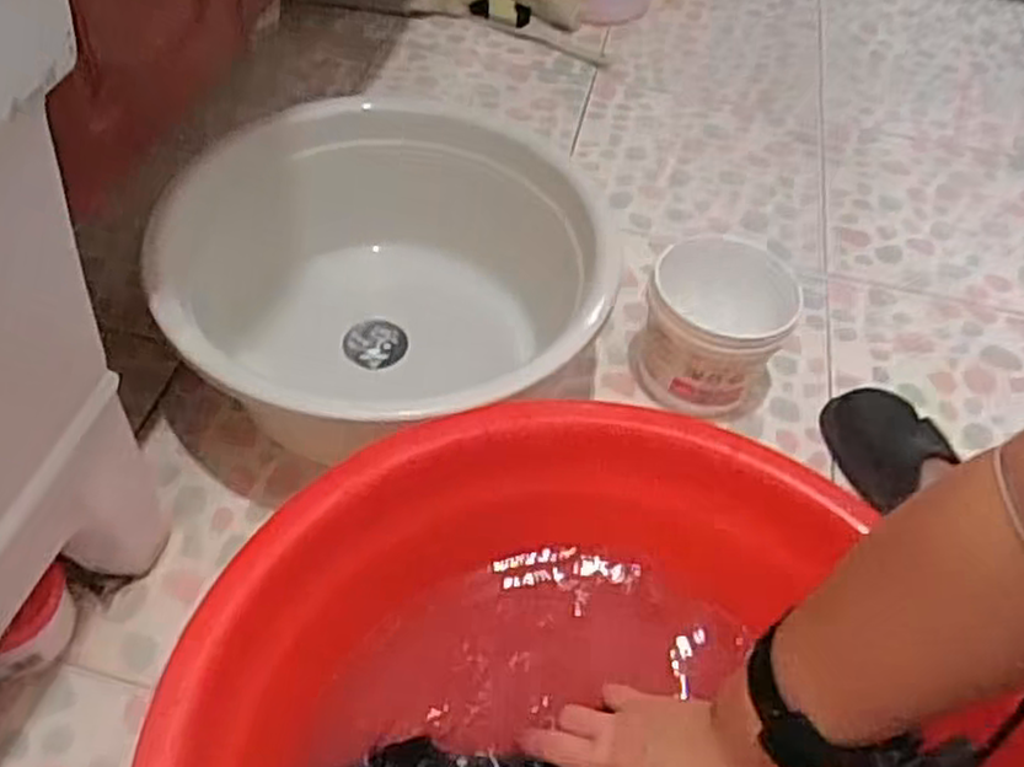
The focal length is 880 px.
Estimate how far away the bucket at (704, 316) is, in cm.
80.5
